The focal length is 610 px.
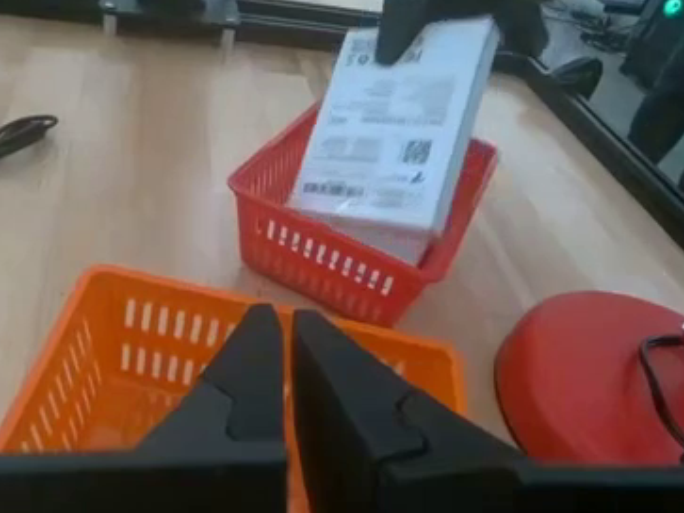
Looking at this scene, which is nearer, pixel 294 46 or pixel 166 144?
pixel 166 144

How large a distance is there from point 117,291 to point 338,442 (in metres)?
0.19

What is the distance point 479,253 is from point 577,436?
0.499 feet

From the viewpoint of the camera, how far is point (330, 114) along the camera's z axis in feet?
1.15

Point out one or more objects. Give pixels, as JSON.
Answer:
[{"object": "orange basket", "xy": [185, 376]}]

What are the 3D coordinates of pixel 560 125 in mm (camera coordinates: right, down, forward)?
(200, -123, 613)

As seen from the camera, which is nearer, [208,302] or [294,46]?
[208,302]

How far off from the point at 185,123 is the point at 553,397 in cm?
30.4

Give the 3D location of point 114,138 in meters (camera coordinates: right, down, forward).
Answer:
(-0.158, -0.082, 0.408)

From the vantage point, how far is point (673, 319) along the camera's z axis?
0.37 m

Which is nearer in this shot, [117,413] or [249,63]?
[117,413]

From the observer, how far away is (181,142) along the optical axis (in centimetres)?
42.8

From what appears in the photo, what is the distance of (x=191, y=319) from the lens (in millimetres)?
250

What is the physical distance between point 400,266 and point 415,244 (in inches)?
1.14

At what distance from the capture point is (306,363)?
0.295ft

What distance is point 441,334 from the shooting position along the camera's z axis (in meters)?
0.35

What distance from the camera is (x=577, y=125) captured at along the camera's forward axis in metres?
0.60

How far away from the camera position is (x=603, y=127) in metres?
0.59
